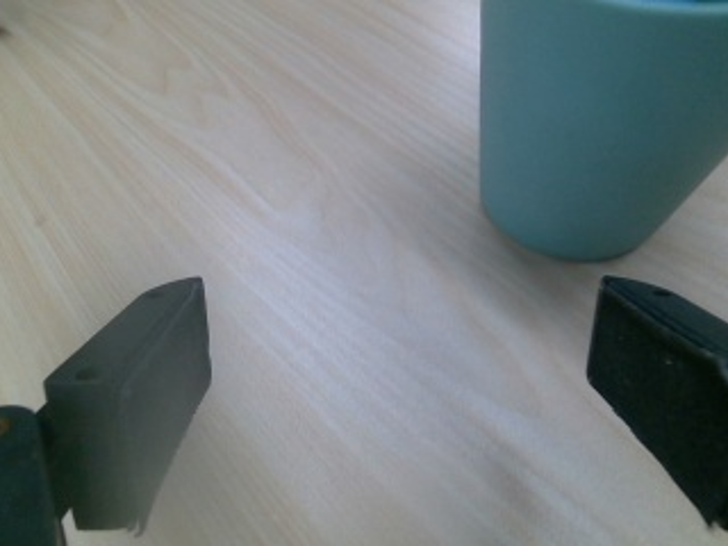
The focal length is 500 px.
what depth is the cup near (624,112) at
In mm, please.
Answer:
121 millimeters
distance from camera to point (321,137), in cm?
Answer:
23.5 centimeters
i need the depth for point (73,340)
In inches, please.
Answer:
7.5 inches
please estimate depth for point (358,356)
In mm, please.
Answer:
175 millimeters
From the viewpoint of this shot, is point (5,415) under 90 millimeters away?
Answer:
yes
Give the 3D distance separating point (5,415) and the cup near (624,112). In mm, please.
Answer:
137 millimeters
